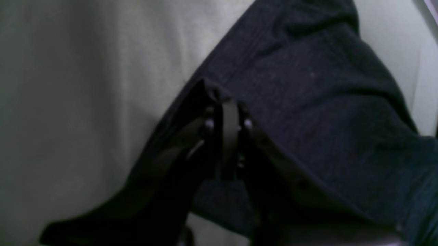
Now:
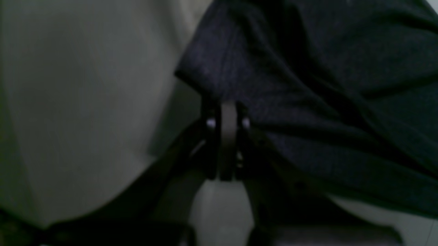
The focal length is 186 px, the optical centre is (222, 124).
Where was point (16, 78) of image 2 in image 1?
out of view
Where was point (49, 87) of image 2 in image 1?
out of view
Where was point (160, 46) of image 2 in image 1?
[101, 151]
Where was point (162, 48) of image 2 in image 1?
[103, 153]
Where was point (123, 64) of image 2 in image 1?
[54, 174]
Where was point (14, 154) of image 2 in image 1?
out of view
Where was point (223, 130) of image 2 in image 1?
moved
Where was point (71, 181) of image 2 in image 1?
out of view
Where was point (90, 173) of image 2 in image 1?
out of view
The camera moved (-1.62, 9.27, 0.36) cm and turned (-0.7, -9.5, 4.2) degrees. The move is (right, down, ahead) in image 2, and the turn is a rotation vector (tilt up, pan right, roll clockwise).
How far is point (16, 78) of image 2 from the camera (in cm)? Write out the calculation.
Match in image 1: out of view, so can't triangulate
Depth ≈ 13.6 cm
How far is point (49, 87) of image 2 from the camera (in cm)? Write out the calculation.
Match in image 1: out of view, so can't triangulate
Depth ≈ 14.0 cm
